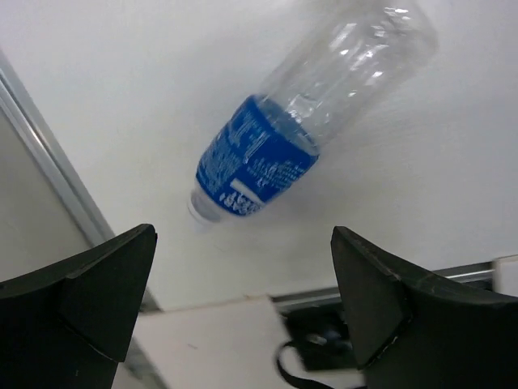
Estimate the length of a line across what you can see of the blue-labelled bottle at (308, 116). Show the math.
True span: about 6.6 cm
Endpoints: (271, 75), (330, 139)
Apparent span = sqrt((330 - 271)^2 + (139 - 75)^2) = 87 px
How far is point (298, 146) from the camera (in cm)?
20.2
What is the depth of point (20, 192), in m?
0.329
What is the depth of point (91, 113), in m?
0.273
